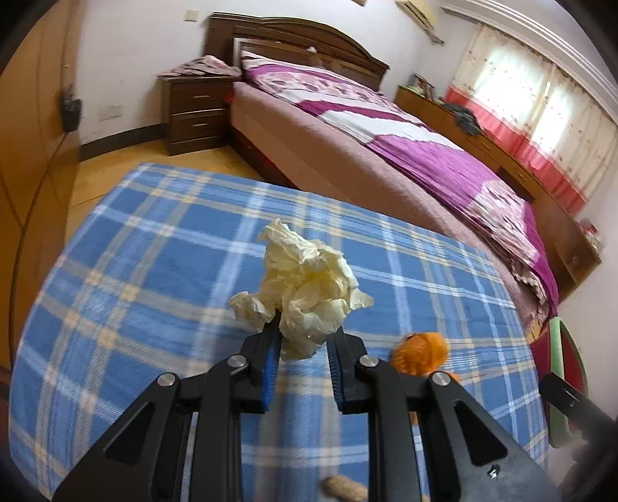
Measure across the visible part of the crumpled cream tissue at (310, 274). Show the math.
Actual size ≈ 4.1 cm
Endpoints: (267, 323), (334, 248)
Apparent size = √((334 − 267)² + (323 − 248)²) = 101 px
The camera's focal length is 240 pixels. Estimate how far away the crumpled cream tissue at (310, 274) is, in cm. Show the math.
Depth = focal length × actual size / apparent size = 240 × 4.1 / 101 = 9.7 cm
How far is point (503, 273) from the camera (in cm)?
51.5
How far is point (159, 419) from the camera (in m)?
0.044
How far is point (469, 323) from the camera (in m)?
0.208
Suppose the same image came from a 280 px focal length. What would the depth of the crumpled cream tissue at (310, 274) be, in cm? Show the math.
Depth = focal length × actual size / apparent size = 280 × 4.1 / 101 = 11.4 cm
